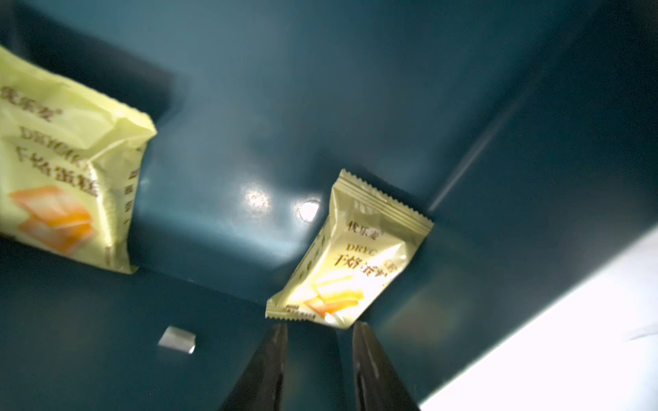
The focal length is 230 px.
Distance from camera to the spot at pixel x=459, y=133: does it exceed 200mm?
No.
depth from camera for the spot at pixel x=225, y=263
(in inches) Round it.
5
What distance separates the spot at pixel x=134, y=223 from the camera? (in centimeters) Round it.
11
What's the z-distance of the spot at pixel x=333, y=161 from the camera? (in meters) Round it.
0.11
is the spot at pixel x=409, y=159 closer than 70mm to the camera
No.
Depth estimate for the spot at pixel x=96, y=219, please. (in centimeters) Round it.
9
